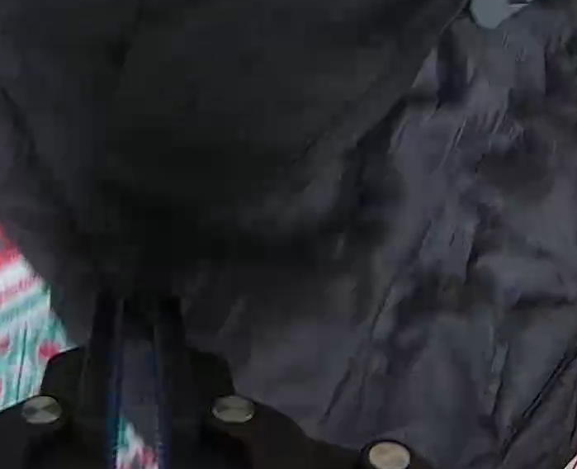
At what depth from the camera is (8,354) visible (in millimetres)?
144

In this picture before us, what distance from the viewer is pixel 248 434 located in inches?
3.14

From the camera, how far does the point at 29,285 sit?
153 millimetres

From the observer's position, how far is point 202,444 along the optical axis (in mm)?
82

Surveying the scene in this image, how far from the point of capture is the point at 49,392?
0.084 meters

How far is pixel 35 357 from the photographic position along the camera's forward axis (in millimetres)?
149

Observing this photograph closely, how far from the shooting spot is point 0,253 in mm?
151

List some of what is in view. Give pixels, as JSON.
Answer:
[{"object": "large black quilted jacket", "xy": [201, 12]}]

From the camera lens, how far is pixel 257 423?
8.3 centimetres
